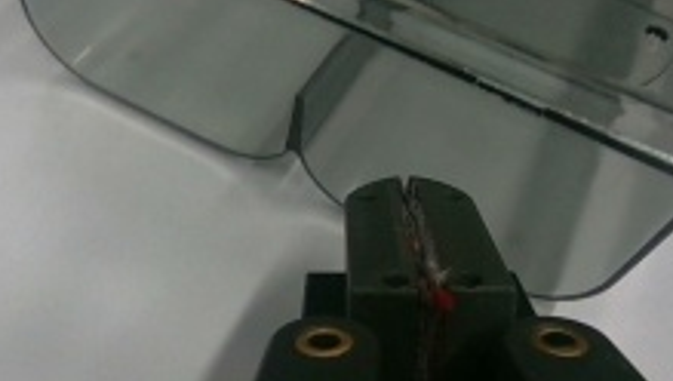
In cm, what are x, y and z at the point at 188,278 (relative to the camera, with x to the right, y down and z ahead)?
(-2.7, 1.6, 12.0)

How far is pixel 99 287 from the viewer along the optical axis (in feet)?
0.383

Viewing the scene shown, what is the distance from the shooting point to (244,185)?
132 millimetres

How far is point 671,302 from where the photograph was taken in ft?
0.429

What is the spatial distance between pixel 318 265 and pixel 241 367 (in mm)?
24

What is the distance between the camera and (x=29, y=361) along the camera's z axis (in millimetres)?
108

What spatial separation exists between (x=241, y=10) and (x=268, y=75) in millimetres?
13

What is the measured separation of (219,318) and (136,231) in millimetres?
23

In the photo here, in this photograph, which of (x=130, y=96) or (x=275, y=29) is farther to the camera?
(x=130, y=96)

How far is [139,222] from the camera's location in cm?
12.5

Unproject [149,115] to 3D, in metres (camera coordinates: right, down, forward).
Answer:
(-0.039, -0.016, 0.139)

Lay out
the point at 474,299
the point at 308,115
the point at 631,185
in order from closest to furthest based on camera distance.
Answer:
the point at 474,299 → the point at 631,185 → the point at 308,115

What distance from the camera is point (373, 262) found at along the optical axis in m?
0.079

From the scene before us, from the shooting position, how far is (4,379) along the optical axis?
106mm

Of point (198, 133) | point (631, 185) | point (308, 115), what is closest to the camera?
point (631, 185)

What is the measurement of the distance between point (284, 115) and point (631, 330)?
0.077 m

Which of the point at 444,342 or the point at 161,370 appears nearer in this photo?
the point at 444,342

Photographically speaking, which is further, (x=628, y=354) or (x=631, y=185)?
(x=628, y=354)

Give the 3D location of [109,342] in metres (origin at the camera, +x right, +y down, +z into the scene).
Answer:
(-0.038, 0.026, 0.111)

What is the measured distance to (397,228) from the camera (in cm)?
8.7

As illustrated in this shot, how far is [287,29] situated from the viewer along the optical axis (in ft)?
0.336

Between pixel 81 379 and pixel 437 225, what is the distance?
64 millimetres
